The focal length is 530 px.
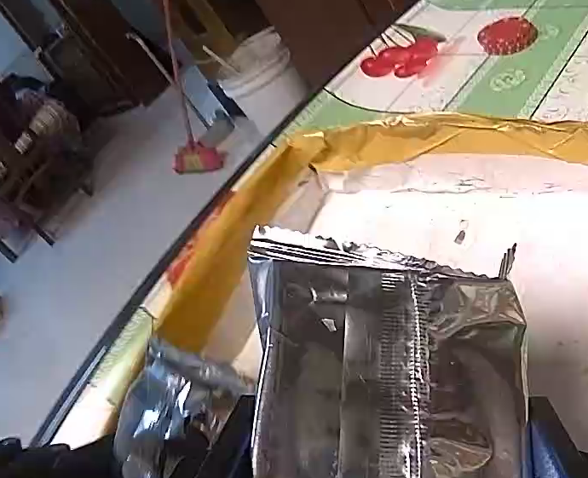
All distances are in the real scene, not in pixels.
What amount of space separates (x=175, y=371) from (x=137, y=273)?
197.4cm

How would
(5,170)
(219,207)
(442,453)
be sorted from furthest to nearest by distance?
(5,170), (219,207), (442,453)

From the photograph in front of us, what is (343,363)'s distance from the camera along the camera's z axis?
0.348 ft

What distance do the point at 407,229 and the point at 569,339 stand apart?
9.8 centimetres

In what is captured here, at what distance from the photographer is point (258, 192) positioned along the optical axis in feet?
0.859

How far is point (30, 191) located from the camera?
295.3 centimetres

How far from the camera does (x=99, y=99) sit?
391.4cm

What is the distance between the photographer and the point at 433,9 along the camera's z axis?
39.6 cm

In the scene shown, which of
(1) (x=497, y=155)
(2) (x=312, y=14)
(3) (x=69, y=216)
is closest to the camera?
(1) (x=497, y=155)

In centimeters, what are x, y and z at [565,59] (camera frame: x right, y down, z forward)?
(15.7, -11.1, 27.1)

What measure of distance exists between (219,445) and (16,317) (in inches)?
115.98

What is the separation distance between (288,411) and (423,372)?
0.094 feet

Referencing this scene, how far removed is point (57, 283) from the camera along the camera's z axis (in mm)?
2508

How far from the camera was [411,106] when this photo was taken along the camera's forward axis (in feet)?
1.061

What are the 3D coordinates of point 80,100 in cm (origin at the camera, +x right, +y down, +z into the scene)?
(-180.9, -114.4, 402.6)

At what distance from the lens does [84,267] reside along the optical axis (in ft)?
7.934

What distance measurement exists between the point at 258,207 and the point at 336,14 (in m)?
1.316

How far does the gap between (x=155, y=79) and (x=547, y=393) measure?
12.521 ft

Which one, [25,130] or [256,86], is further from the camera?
[25,130]

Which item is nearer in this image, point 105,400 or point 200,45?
point 105,400

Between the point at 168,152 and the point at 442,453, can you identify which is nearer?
the point at 442,453

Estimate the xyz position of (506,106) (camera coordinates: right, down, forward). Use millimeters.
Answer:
(117, -76, 271)

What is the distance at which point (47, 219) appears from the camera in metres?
3.085
